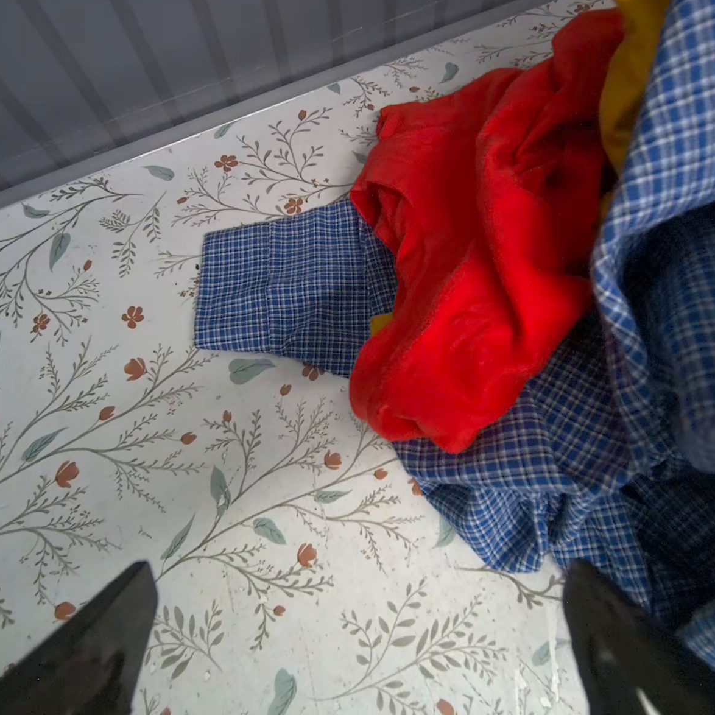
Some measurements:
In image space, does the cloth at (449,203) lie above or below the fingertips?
above
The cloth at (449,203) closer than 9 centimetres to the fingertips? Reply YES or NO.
NO
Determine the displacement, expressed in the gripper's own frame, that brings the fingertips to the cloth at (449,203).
5.5 centimetres right, then 5.2 centimetres up, then 18.0 centimetres forward
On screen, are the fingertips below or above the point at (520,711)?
above
